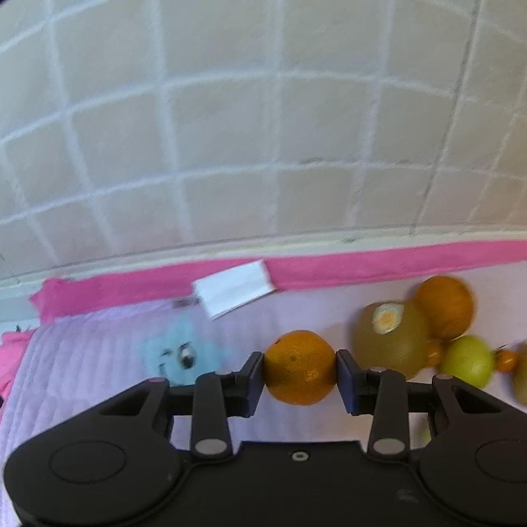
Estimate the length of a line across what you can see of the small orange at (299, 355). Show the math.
Real span ≈ 3.6 cm
Endpoints: (299, 330), (299, 404)
Span in the image = 404 − 330 = 74 px
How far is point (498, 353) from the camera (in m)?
0.240
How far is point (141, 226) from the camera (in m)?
0.239
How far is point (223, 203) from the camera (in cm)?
24.3
